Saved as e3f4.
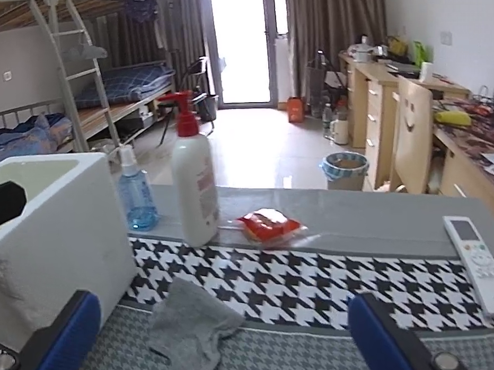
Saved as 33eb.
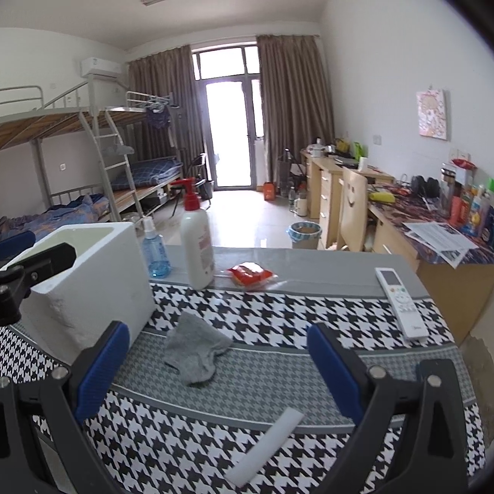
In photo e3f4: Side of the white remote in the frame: right.
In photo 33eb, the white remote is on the right.
